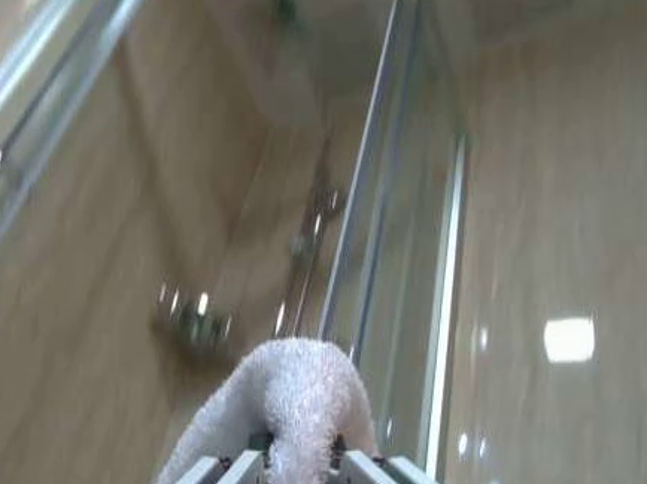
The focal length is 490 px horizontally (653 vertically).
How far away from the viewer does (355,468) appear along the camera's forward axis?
16.8 centimetres

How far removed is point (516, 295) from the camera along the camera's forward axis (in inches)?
41.48

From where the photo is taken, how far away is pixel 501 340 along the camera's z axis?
1.026 m

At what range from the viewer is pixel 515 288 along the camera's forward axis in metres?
1.055
